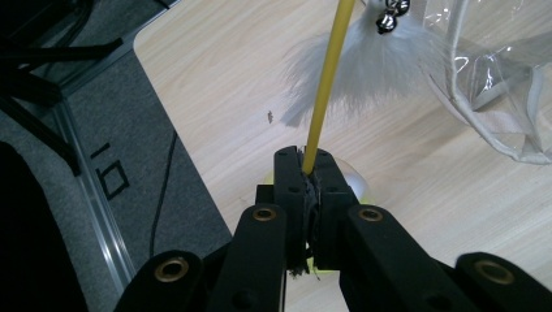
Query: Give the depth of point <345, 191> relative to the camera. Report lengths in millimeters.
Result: 85 mm
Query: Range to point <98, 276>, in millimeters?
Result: 1056 mm
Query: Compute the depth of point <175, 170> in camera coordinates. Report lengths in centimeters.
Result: 105.0 cm
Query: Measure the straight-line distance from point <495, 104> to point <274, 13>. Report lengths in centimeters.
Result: 27.5 cm
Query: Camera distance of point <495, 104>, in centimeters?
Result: 29.4 cm
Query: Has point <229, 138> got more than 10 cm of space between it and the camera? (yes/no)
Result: yes
